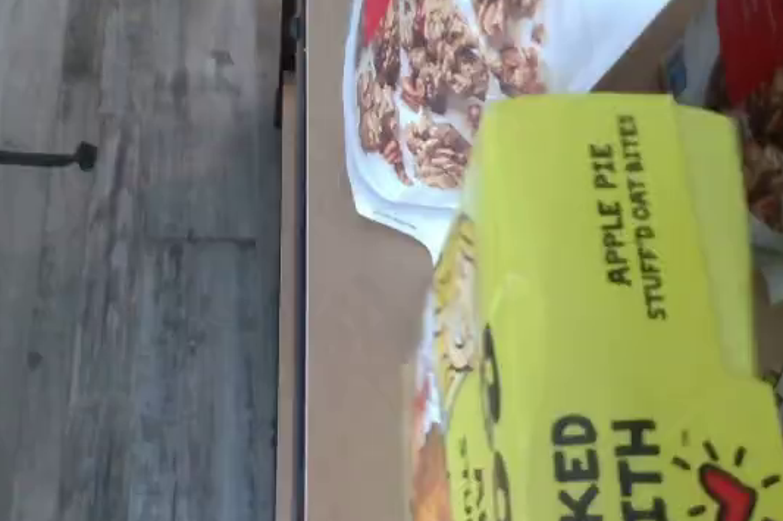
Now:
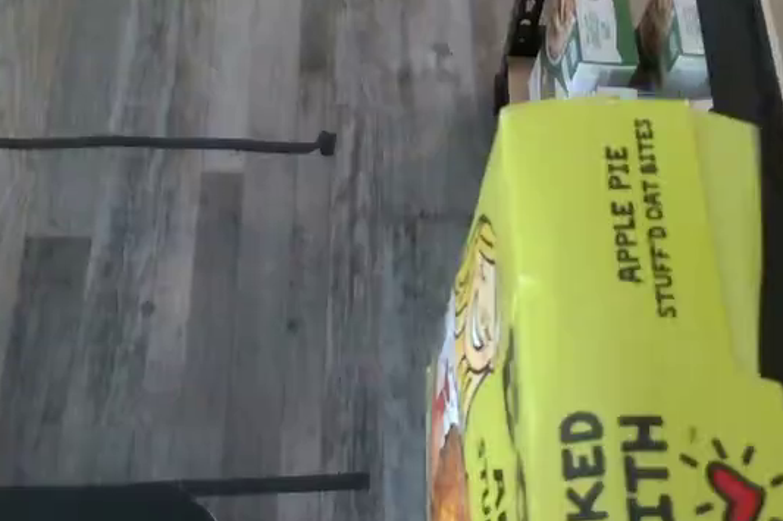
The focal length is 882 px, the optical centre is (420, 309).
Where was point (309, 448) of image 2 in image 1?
[44, 497]
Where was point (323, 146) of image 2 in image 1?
[83, 159]
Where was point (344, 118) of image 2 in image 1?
[108, 128]
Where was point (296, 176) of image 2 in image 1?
[49, 192]
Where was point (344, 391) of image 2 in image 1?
[89, 432]
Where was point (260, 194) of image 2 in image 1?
[6, 212]
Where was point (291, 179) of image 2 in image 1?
[43, 195]
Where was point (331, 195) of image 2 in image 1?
[88, 214]
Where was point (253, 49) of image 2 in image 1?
[9, 49]
